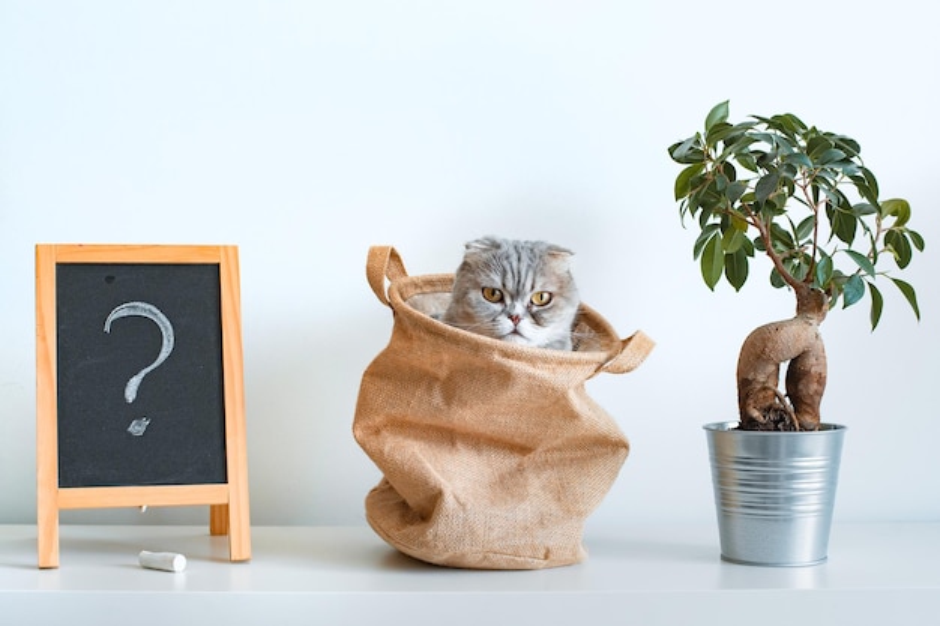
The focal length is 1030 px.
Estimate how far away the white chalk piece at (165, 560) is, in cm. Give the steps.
Opposite edges: (137, 557), (186, 564)
Actual size ≈ 6.0 cm
Size in the image = sqrt((186 - 137)^2 + (564 - 557)^2) = 49 px
Depth = focal length * actual size / size in the image = 1030 * 6.0 / 49 = 126.1 cm
